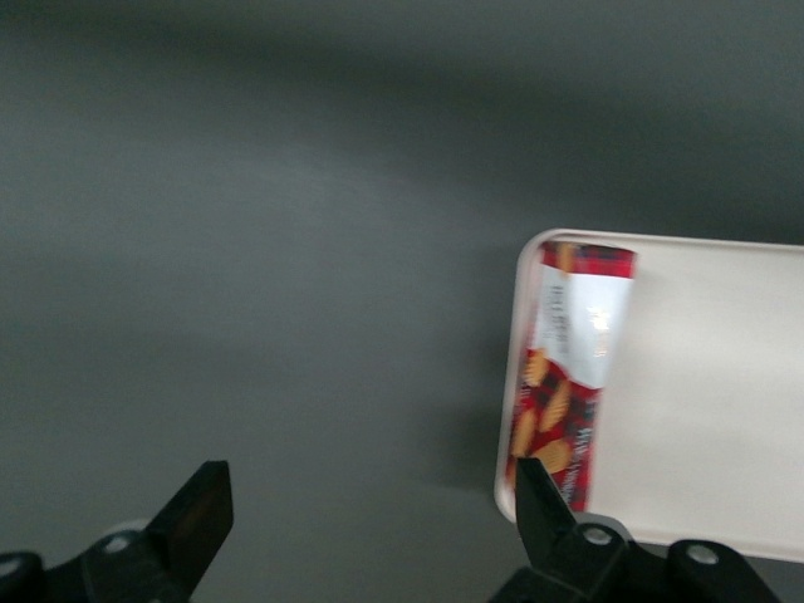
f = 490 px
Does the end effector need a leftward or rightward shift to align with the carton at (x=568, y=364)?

Right.

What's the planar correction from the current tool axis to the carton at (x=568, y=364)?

Right: 137 mm, down: 25 mm.

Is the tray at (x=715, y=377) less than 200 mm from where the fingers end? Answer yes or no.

No.

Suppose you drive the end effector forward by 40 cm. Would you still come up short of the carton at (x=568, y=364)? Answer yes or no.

No.

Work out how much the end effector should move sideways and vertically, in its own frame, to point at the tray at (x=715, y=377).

Right: 272 mm, down: 45 mm.

